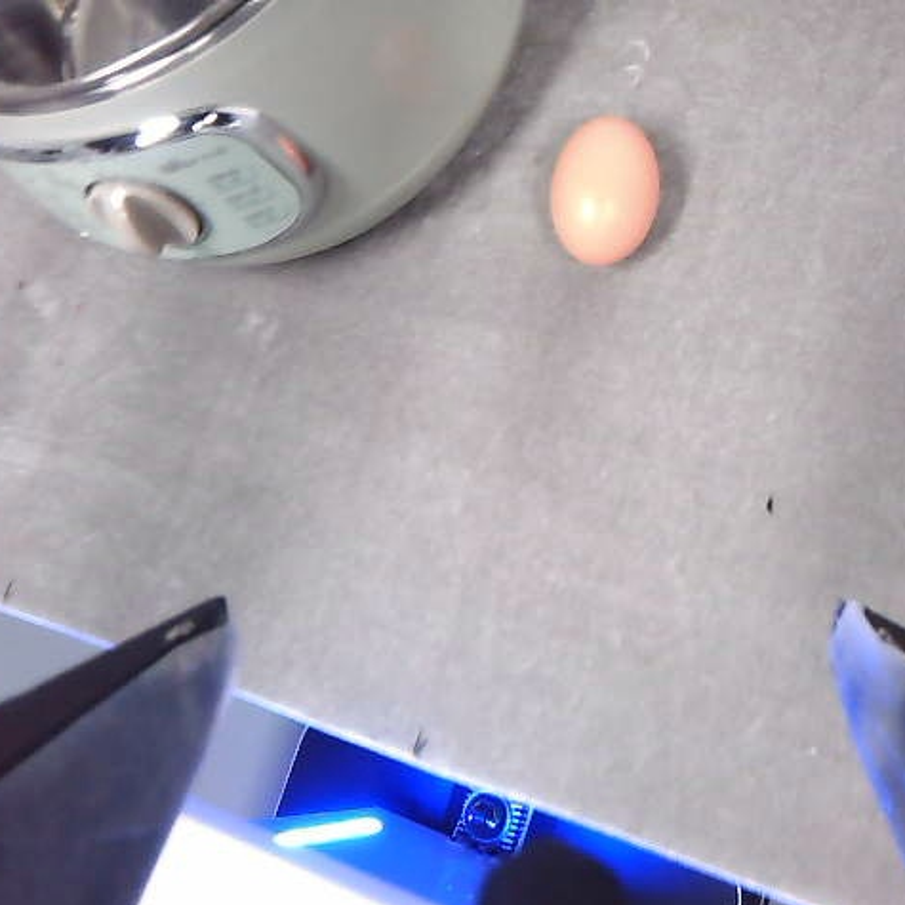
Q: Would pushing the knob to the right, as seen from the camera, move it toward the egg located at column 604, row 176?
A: yes
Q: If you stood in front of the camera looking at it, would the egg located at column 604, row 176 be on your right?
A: no
